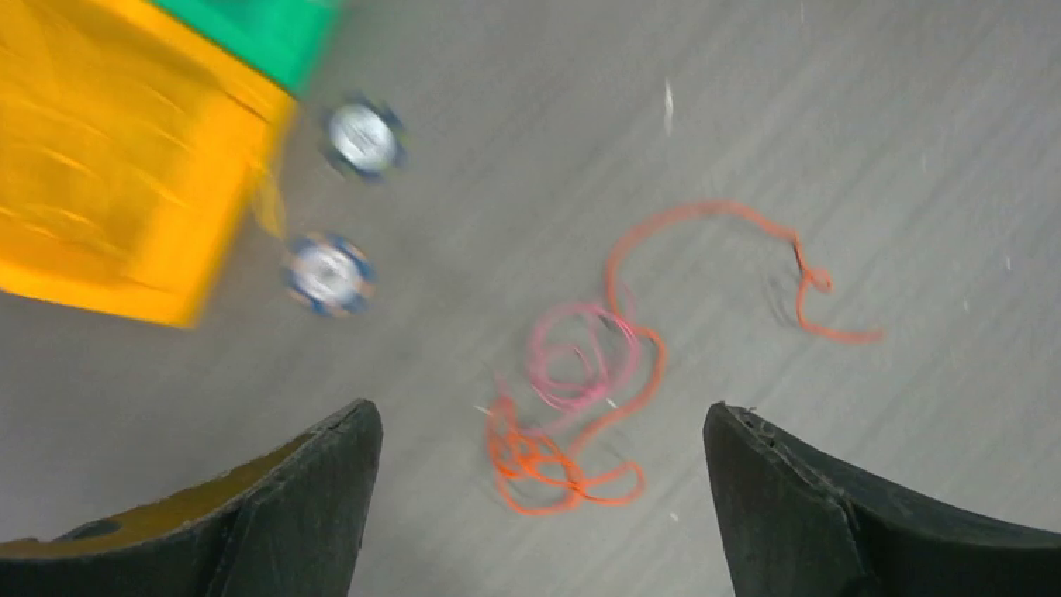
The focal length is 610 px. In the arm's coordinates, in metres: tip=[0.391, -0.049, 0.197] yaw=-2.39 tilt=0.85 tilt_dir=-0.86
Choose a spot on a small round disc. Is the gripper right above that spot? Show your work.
Small round disc: pixel (328, 271)
Where the gripper would land: (540, 366)
Offset right in the picture ≈ -0.109 m
Offset up in the picture ≈ 0.050 m
Picture right, in the arm's axes = (cos(yaw), sin(yaw)) = (cos(-2.39), sin(-2.39)) = (-0.731, -0.683)
Picture up, in the arm's axes = (-sin(yaw), cos(yaw)) = (0.683, -0.731)
Move = offset right × picture right + offset up × picture up = -0.109 × (-0.731, -0.683) + 0.050 × (0.683, -0.731) = (0.114, 0.038) m
Goal = tip + move = (0.391, -0.049) + (0.114, 0.038) = (0.505, -0.011) m
Distance to move = √(0.114² + 0.038²) = 0.120 m
Lined up (within 0.02 m)? 0.120 ≥ 0.02, so no
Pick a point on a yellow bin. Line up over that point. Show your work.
Yellow bin: pixel (125, 123)
Where the gripper would land: (540, 366)
Offset right in the picture ≈ -0.201 m
Offset up in the picture ≈ 0.119 m
Picture right, in the arm's axes = (cos(yaw), sin(yaw)) = (cos(-2.39), sin(-2.39)) = (-0.731, -0.683)
Picture up, in the arm's axes = (-sin(yaw), cos(yaw)) = (0.683, -0.731)
Move = offset right × picture right + offset up × picture up = -0.201 × (-0.731, -0.683) + 0.119 × (0.683, -0.731) = (0.228, 0.050) m
Goal = tip + move = (0.391, -0.049) + (0.228, 0.050) = (0.619, 0.001) m
Distance to move = √(0.228² + 0.050²) = 0.233 m
Already lined up (within 0.02 m)? 0.233 ≥ 0.02, so no
